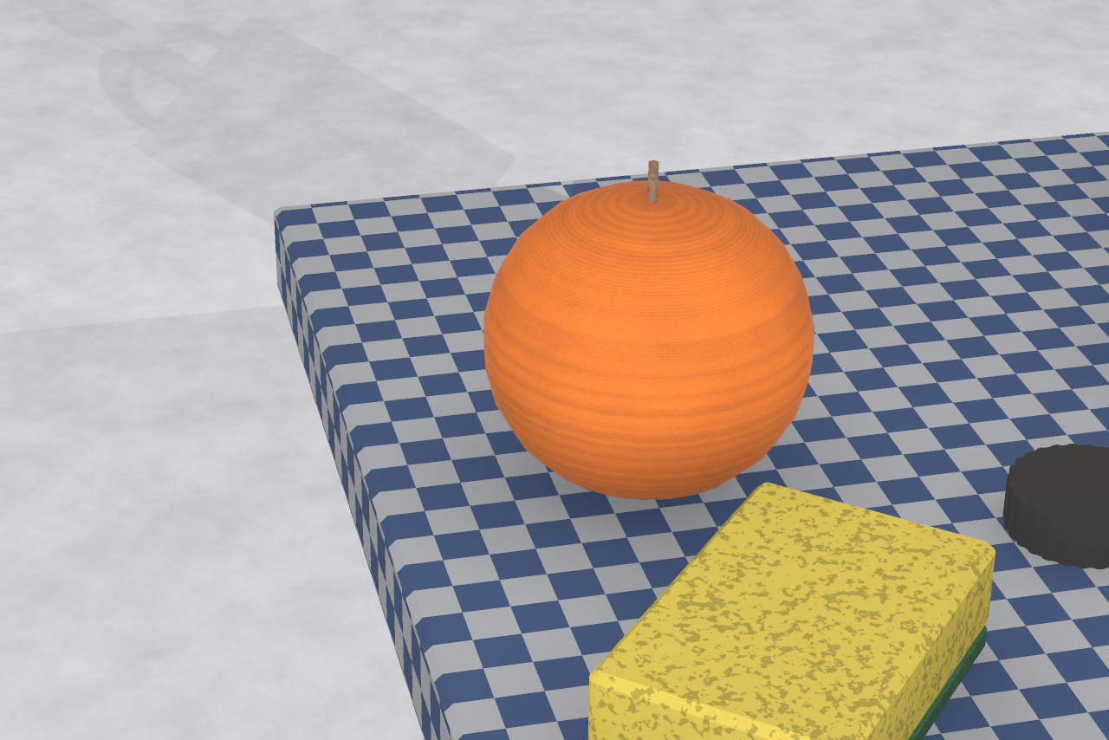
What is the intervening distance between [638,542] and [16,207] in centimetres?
197.8

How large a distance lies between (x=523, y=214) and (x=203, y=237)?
5.569 ft

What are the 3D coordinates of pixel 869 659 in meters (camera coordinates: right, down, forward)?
(0.066, 0.061, 0.523)

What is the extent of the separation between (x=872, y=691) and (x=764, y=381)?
0.348 feet

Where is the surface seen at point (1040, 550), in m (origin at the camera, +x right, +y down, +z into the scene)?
(0.119, 0.044, 0.610)

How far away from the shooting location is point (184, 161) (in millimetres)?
2605

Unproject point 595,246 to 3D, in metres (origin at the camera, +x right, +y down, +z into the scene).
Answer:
(0.010, -0.030, 0.596)

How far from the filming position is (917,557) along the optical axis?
1.829 feet

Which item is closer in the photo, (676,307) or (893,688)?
(893,688)

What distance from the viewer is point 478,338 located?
70.8cm

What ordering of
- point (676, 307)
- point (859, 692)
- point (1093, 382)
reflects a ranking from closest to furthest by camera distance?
point (859, 692) → point (676, 307) → point (1093, 382)

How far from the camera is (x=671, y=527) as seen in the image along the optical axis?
2.036 feet

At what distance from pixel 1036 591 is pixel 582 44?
7.729 ft

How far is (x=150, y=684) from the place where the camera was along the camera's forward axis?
5.879 ft

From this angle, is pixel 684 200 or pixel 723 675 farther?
pixel 684 200

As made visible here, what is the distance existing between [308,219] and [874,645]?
1.005 feet

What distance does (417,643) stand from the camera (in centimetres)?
58.5

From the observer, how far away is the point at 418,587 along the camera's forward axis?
1.954 feet

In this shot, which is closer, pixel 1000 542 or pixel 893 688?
pixel 893 688

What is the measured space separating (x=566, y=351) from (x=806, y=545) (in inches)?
2.97

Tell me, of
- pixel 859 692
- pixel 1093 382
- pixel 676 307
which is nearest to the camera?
pixel 859 692

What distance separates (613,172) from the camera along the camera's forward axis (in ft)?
8.503

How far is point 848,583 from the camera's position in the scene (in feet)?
1.798
